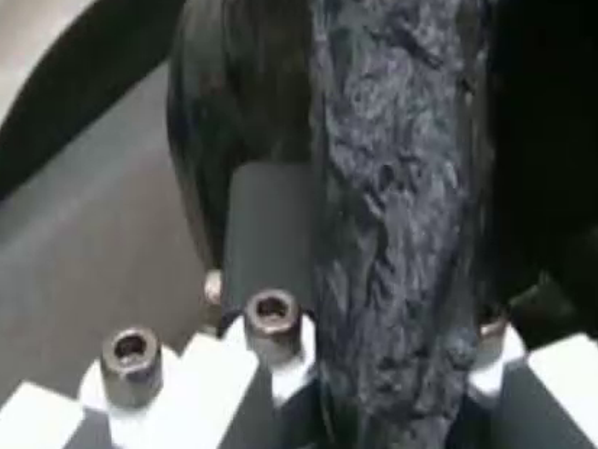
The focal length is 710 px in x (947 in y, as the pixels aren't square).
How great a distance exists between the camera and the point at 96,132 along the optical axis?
1.297ft

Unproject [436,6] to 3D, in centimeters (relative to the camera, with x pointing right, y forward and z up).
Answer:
(1.8, 9.4, 2.2)

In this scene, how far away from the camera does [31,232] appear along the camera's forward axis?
14.57 inches

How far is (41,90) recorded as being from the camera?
0.35m

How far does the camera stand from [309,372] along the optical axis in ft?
0.33

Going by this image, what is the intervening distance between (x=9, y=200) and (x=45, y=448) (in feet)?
1.02

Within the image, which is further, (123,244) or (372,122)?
(123,244)

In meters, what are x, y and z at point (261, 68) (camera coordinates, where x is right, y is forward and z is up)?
(-0.007, 0.138, 0.023)

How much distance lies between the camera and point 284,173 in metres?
0.12

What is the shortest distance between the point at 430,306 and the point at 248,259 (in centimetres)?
3.2

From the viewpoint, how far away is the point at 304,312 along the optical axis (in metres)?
0.11

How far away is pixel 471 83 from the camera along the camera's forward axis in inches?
3.77

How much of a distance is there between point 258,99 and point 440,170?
56 millimetres

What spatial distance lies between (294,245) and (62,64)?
0.28 meters

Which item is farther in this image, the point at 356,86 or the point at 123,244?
the point at 123,244

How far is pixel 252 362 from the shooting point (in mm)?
90

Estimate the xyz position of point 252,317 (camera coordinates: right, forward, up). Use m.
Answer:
(-0.007, 0.102, -0.010)

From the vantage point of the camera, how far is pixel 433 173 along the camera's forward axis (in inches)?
3.65

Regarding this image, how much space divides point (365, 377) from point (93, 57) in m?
0.31
